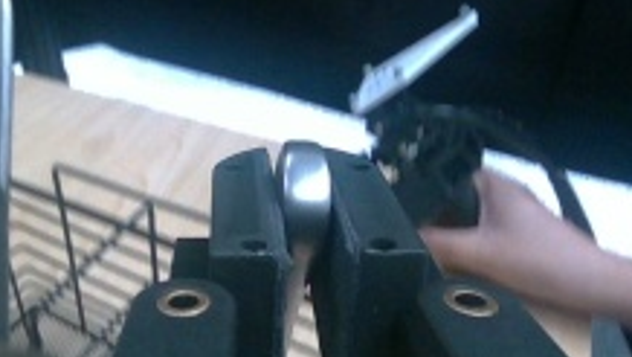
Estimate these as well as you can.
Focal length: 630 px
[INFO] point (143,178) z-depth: 0.52 metres
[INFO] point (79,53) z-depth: 1.66 metres
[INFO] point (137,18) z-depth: 1.53 metres
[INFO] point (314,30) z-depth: 1.36 metres
